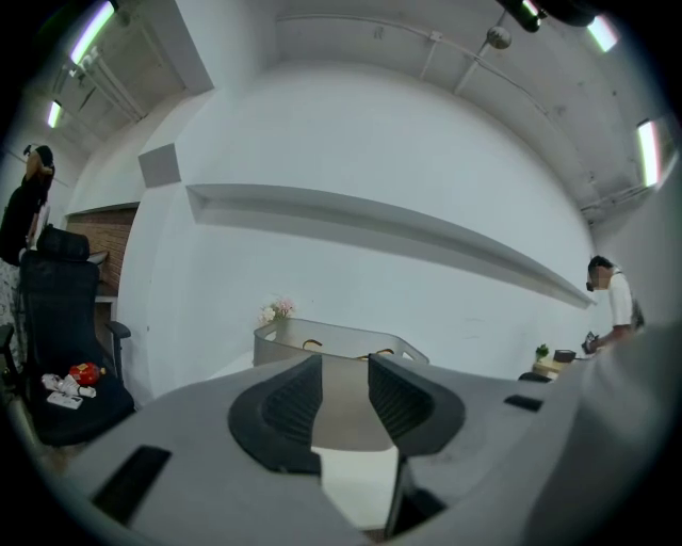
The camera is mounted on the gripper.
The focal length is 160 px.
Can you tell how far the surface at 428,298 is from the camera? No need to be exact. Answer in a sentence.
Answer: The surface at 428,298 is at a depth of 74 cm.
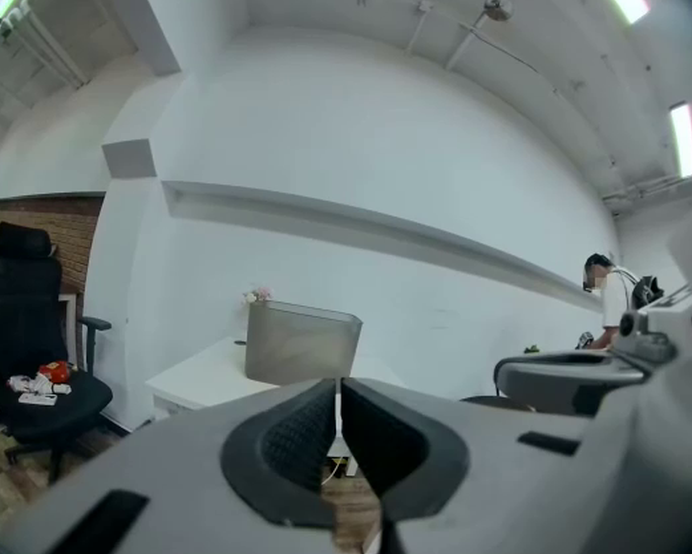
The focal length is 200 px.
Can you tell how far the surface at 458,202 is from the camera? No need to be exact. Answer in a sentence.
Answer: The surface at 458,202 is at a depth of 103 cm.
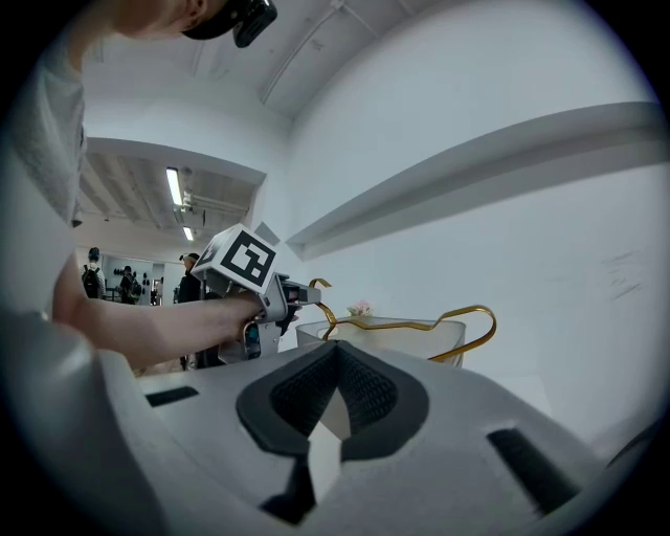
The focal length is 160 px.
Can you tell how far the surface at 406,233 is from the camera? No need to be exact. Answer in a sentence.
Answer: The surface at 406,233 is at a depth of 62 cm.
